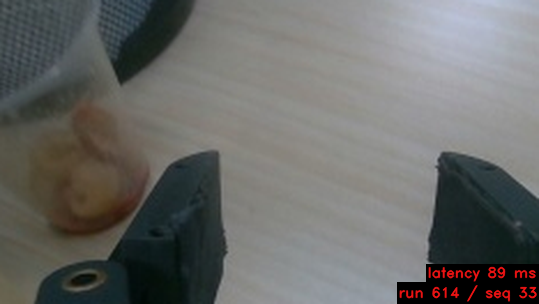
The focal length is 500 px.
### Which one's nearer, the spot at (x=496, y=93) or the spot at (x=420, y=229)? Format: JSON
{"value": "spot at (x=420, y=229)"}

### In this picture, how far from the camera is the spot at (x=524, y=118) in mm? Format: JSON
{"value_mm": 232}

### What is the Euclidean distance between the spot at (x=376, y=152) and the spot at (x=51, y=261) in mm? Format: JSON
{"value_mm": 156}

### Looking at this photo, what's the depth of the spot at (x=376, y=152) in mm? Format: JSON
{"value_mm": 231}

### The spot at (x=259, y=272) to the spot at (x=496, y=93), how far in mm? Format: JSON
{"value_mm": 144}

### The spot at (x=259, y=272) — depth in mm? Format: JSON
{"value_mm": 206}

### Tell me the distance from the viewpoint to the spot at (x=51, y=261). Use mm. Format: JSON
{"value_mm": 228}

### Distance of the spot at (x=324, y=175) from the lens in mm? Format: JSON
{"value_mm": 228}

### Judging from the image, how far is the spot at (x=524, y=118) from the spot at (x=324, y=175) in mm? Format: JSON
{"value_mm": 99}

